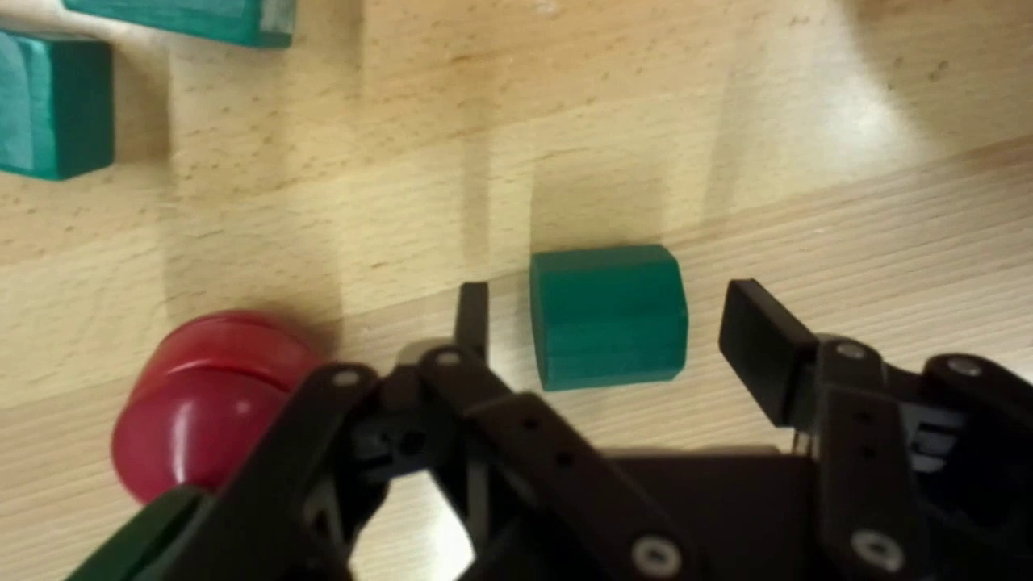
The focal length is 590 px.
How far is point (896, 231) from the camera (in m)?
0.184
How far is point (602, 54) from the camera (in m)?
0.159
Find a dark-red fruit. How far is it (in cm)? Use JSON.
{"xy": [202, 395], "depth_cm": 13.8}
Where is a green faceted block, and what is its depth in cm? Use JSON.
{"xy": [609, 344], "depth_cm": 15.0}
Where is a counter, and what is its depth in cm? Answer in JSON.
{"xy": [387, 185], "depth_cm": 16.8}
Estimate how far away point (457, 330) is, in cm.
13.4
